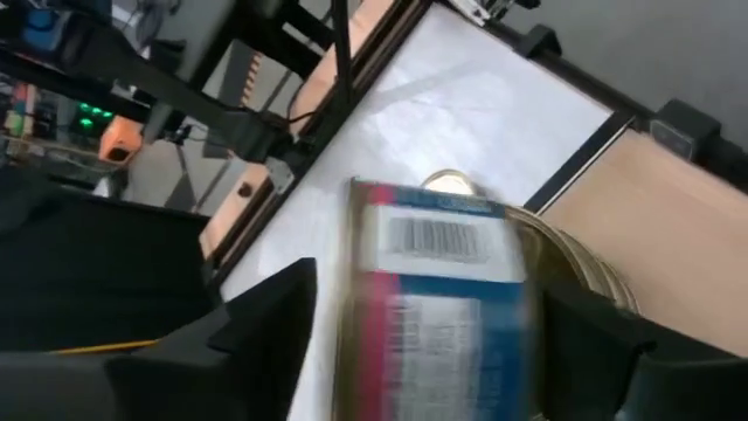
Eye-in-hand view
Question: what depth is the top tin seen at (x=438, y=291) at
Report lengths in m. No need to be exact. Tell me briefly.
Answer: 0.08 m or so.

